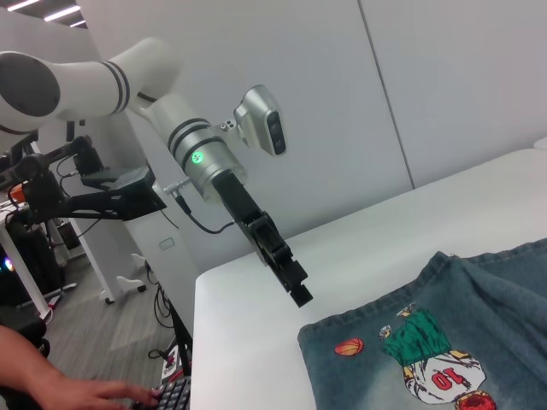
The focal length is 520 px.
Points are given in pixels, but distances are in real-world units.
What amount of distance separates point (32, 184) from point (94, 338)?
1.245 meters

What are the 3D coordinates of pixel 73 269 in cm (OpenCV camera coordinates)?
(-148.6, 45.6, 377.7)

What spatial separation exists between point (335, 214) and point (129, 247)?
2294mm

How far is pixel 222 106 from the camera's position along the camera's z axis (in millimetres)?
785

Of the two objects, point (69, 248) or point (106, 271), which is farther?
point (69, 248)

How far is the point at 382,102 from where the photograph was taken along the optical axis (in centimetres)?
81.4

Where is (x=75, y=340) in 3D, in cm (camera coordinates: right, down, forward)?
(-95.9, 63.1, 246.1)

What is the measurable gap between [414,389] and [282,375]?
131mm

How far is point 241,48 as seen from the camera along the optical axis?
2.502 feet

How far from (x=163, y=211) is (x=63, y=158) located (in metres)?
0.435

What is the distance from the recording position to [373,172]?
2.780 feet

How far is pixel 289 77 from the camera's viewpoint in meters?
0.784

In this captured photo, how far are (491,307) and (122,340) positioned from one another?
6.796 feet

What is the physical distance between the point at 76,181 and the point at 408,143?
1306 mm

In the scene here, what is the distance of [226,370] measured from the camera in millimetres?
525

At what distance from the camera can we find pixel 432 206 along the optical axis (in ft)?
2.470

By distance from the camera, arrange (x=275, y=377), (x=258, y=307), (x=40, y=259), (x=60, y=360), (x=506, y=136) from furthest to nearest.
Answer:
1. (x=40, y=259)
2. (x=60, y=360)
3. (x=506, y=136)
4. (x=258, y=307)
5. (x=275, y=377)

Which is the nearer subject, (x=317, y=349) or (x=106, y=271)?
(x=317, y=349)

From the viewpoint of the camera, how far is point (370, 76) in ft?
2.622

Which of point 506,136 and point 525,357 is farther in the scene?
point 506,136

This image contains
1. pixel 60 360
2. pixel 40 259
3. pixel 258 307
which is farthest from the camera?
pixel 40 259

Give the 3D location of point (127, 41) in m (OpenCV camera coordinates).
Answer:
(-0.216, -0.235, 0.743)

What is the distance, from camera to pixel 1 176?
134.1 cm
